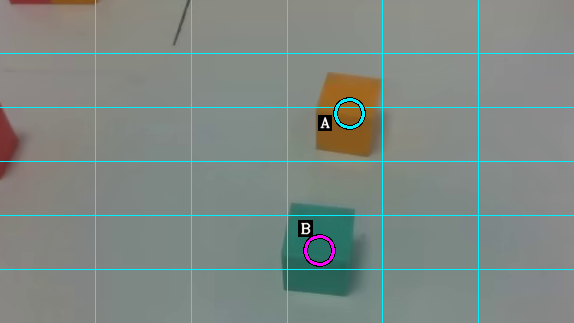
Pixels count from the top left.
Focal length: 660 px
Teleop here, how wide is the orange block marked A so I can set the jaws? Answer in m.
roughly 0.042 meters
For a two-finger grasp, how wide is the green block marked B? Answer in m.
roughly 0.041 meters
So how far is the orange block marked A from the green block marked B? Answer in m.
roughly 0.120 meters
